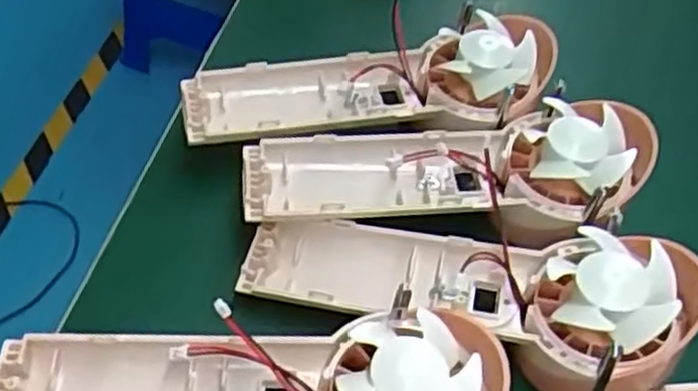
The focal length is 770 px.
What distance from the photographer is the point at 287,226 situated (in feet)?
1.092

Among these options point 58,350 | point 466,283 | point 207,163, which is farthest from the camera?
point 207,163

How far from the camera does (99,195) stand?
1467 millimetres

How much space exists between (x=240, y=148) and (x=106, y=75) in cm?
115.3

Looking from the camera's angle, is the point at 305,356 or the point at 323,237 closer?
the point at 305,356

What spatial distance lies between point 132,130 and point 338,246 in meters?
1.185

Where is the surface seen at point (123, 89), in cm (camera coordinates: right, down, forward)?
(-41.8, -19.7, 141.5)

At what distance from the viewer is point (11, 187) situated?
1237mm

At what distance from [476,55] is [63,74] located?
1243mm

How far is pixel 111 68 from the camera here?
1.403 m

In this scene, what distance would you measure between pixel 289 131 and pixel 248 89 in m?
0.041

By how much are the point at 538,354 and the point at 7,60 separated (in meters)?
1.476

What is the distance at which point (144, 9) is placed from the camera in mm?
1347

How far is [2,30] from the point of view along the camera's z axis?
62.23 inches

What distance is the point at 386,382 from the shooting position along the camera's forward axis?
0.260 metres

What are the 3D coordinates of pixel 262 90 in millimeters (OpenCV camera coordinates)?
(-42, -52, 376)

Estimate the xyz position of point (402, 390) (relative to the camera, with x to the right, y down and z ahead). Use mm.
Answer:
(18, 66, 261)

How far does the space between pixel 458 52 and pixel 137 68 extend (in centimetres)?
112.4

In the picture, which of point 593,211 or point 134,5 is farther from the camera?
point 134,5

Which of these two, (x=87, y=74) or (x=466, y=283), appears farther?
(x=87, y=74)

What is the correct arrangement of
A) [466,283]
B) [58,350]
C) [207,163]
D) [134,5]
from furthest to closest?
[134,5], [207,163], [466,283], [58,350]

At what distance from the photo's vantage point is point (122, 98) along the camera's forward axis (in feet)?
4.679

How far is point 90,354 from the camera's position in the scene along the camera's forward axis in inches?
10.92
